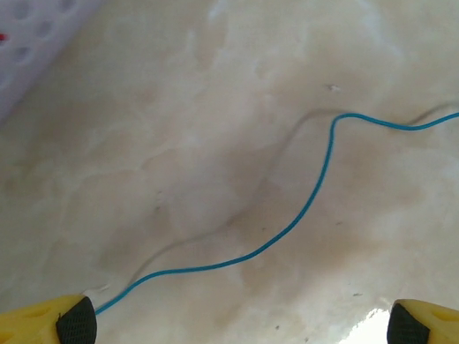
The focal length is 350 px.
Q: how far are the fingertips from the white perforated plastic basket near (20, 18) in cm?
Answer:
13.8
